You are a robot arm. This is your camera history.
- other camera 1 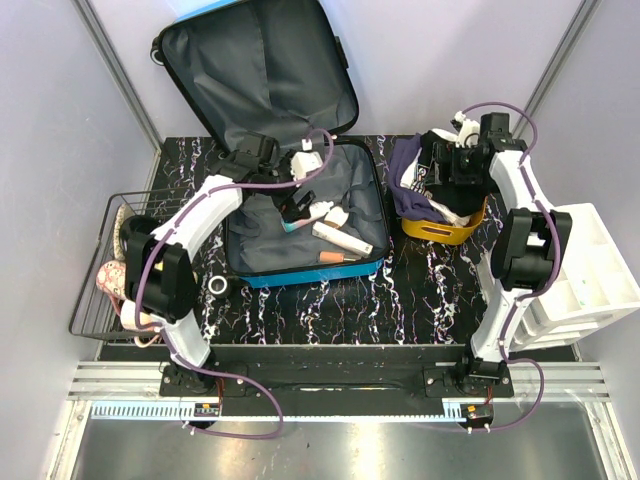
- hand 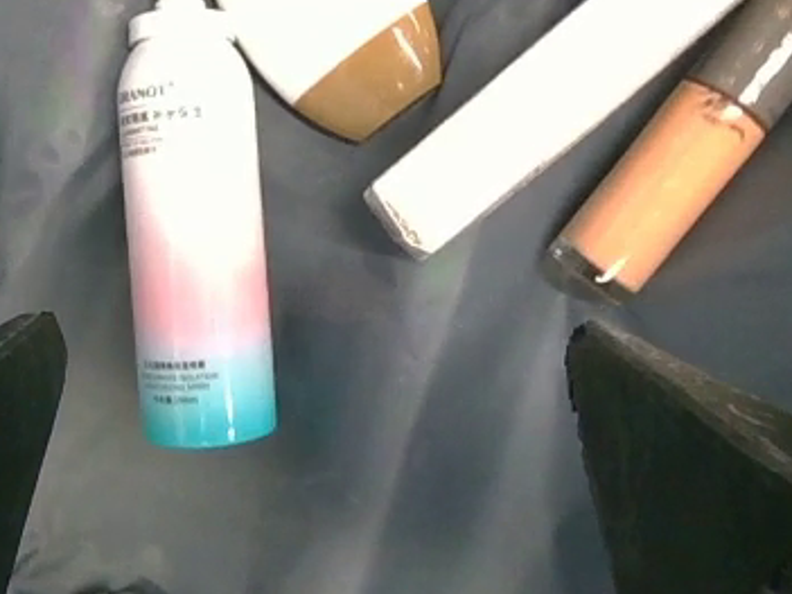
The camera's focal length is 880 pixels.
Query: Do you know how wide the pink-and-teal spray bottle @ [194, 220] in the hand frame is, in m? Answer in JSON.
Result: {"answer_m": 0.043}
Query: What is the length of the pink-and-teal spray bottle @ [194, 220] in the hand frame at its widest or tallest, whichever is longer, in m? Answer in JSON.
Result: {"answer_m": 0.139}
